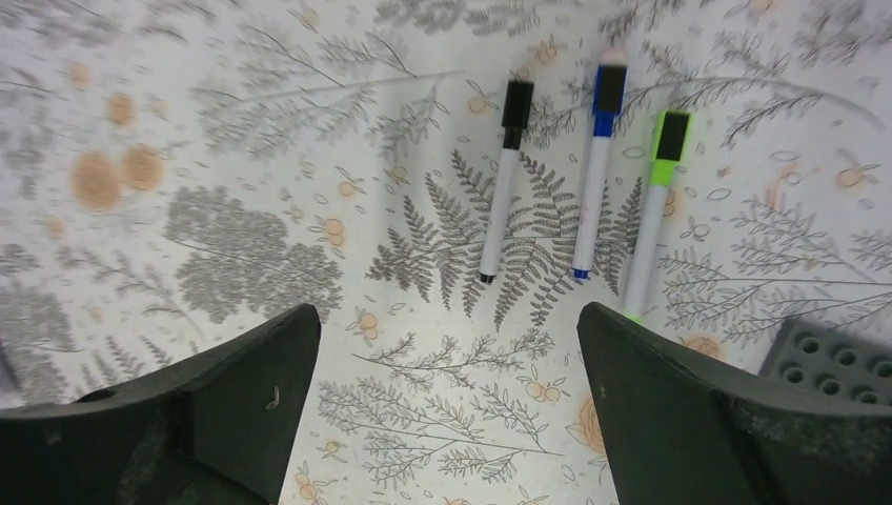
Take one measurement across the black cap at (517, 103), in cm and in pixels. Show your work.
True size ~ 2.2 cm
Opposite edges: (514, 128), (521, 81)
Apparent size = sqrt((521 - 514)**2 + (128 - 81)**2) = 48 px
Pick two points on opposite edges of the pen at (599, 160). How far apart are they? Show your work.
True size ~ 11.3 cm
Opposite edges: (584, 278), (614, 48)
Apparent size = sqrt((614 - 584)**2 + (278 - 48)**2) = 232 px
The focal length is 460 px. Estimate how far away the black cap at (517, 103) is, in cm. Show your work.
Distance = focal length * true size / apparent size = 460 * 2.2 / 48 = 21.1 cm
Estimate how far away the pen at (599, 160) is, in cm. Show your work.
Distance = focal length * true size / apparent size = 460 * 11.3 / 232 = 22.4 cm
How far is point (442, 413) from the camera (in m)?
0.27
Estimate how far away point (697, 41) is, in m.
0.21
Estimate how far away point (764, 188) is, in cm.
21.5
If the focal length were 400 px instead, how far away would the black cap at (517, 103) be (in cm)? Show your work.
Distance = focal length * true size / apparent size = 400 * 2.2 / 48 = 18.3 cm
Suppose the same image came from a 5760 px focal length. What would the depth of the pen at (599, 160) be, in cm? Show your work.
Distance = focal length * true size / apparent size = 5760 * 11.3 / 232 = 280.6 cm
